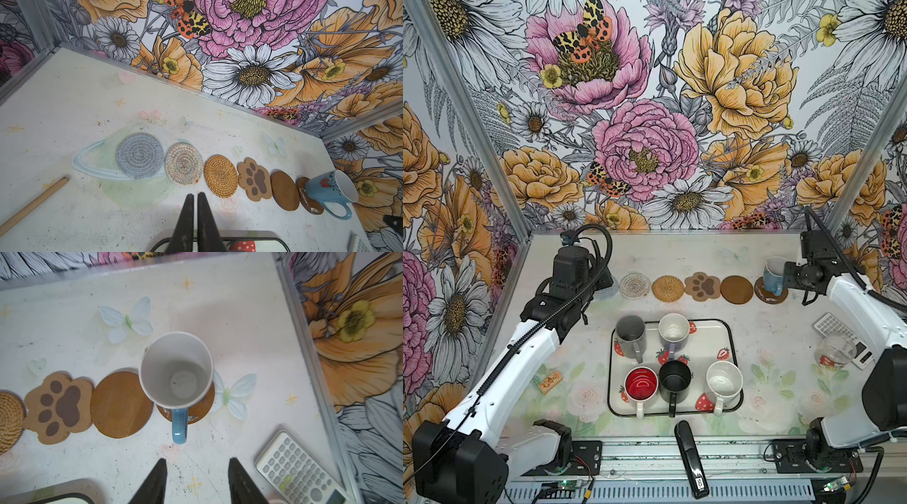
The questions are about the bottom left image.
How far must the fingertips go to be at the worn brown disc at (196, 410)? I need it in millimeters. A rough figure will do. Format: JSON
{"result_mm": 155}
